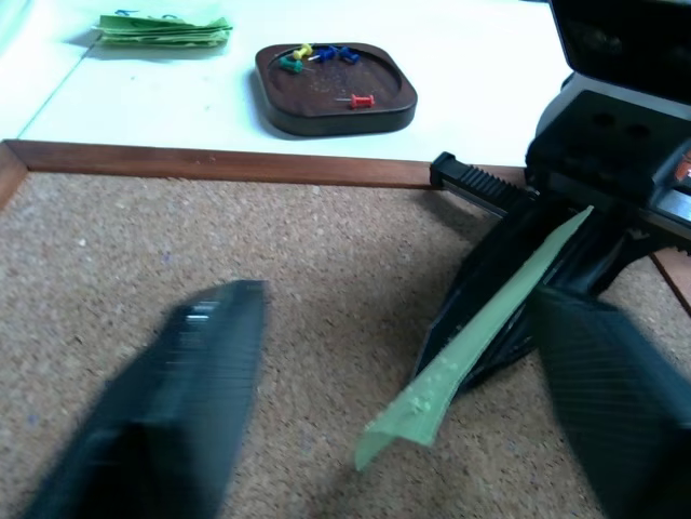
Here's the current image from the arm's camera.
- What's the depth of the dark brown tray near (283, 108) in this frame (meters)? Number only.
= 0.225
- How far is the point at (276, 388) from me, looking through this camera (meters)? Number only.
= 0.126
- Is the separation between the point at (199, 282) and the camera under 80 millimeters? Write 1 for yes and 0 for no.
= 0
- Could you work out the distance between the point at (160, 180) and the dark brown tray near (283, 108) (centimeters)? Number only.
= 7.9
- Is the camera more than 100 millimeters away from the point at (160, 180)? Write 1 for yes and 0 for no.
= 1
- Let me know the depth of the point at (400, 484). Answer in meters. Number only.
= 0.112
